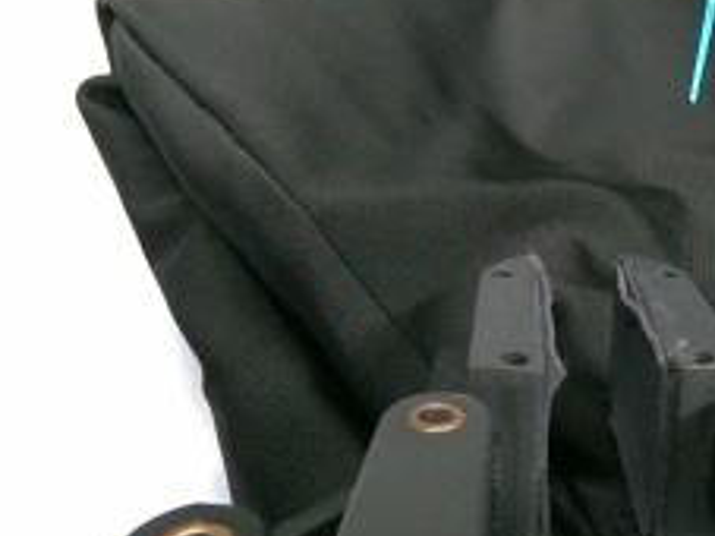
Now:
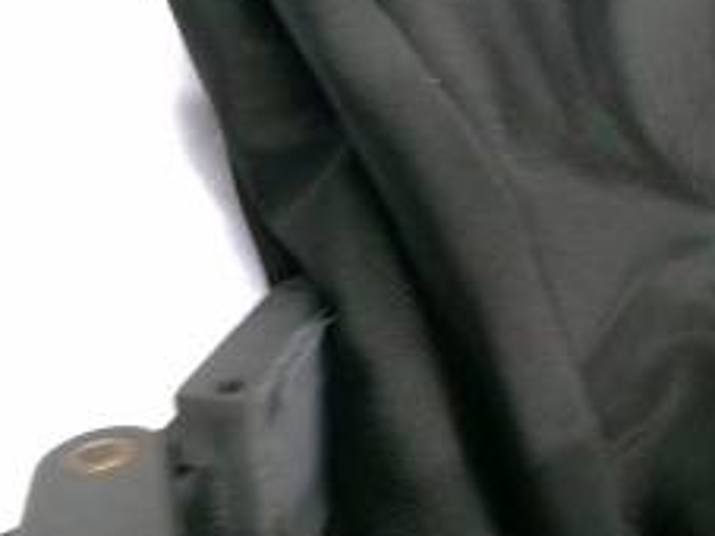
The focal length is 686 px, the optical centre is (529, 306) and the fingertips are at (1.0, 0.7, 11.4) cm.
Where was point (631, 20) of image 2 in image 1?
[510, 46]
